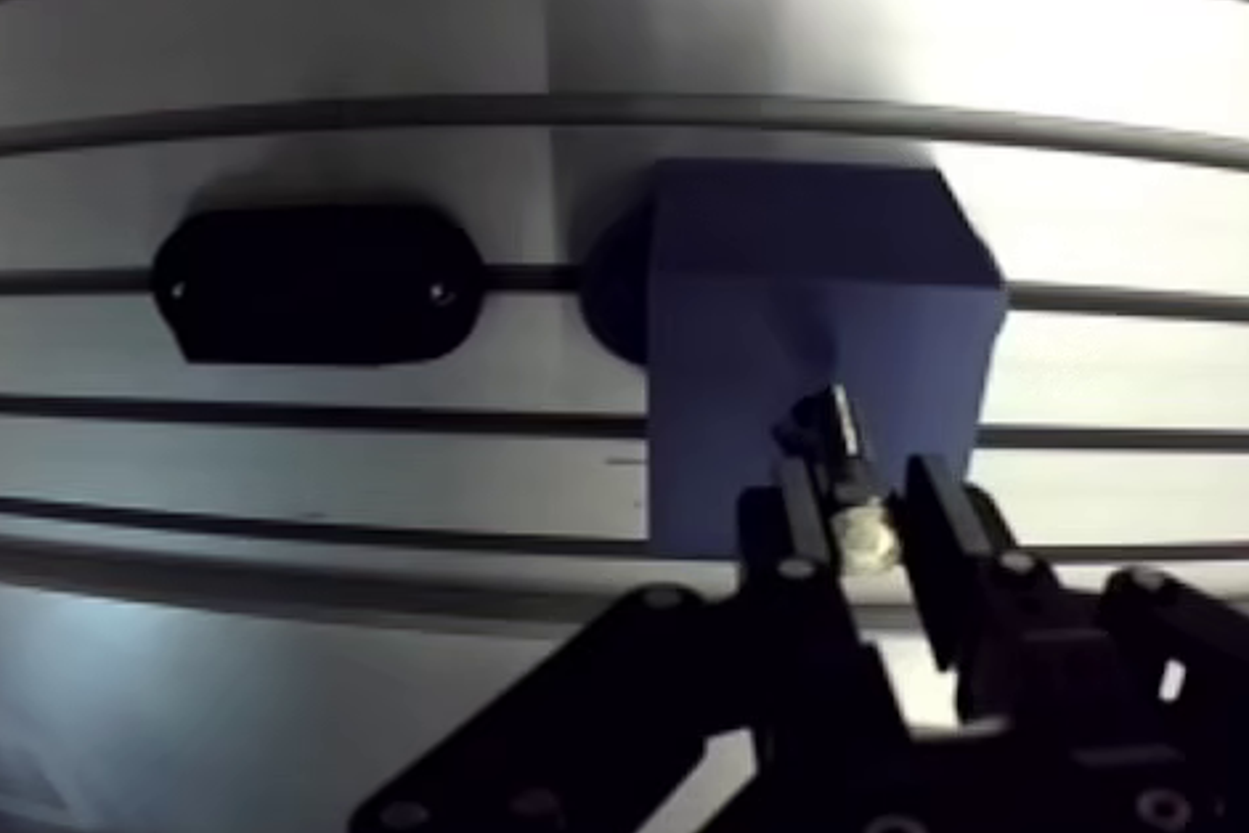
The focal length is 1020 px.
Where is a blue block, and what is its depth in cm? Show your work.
Pixel: (826, 282)
Edges: (651, 359), (987, 359)
Size in the image = 987 - 651 = 336 px
Real size ≈ 7.2 cm
Depth = focal length × real size / size in the image = 1020 × 7.2 / 336 = 21.9 cm
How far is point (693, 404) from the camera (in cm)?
22.2
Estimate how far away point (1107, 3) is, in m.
0.233
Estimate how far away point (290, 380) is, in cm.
30.7
